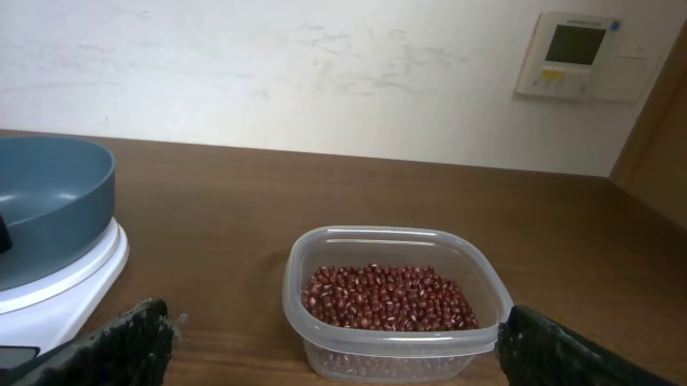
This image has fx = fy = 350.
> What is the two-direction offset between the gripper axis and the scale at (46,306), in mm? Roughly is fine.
224 left and 116 down
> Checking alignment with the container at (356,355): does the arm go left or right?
right
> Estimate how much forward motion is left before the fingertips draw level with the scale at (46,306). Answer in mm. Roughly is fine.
129
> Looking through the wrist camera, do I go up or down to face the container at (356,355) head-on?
down
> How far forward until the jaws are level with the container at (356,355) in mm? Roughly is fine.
93
